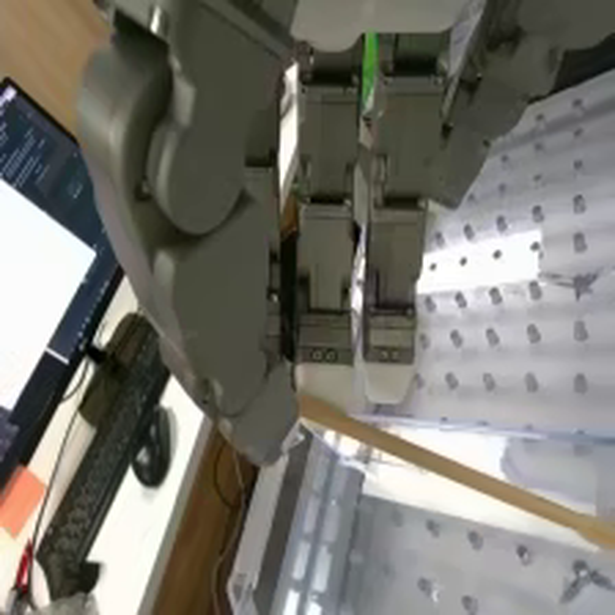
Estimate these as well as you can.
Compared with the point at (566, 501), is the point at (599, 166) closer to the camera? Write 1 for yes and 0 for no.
0
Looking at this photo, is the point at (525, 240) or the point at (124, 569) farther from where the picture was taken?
The more distant is the point at (124, 569).
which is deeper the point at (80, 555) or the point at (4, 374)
The point at (4, 374), by depth.
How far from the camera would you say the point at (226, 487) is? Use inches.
I'd estimate 61.8 inches.
